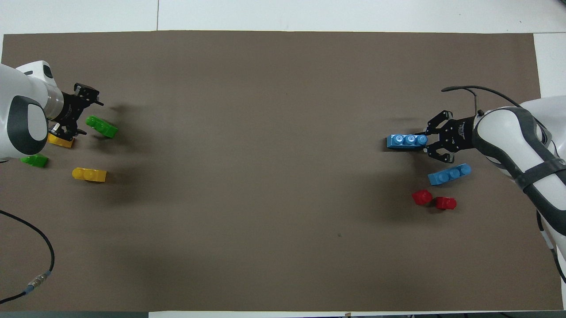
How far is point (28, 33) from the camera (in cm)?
91.7
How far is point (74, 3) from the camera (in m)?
0.923
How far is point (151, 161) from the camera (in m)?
0.849
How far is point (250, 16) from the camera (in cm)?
91.2
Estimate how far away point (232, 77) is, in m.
0.887
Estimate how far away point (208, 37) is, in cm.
89.2
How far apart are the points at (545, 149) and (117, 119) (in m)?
0.976
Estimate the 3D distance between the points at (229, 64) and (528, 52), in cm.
88.1
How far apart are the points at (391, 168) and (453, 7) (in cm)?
53.4
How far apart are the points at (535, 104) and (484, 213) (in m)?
0.376
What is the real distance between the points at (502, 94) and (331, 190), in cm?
58.3
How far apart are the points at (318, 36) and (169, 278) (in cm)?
80.4
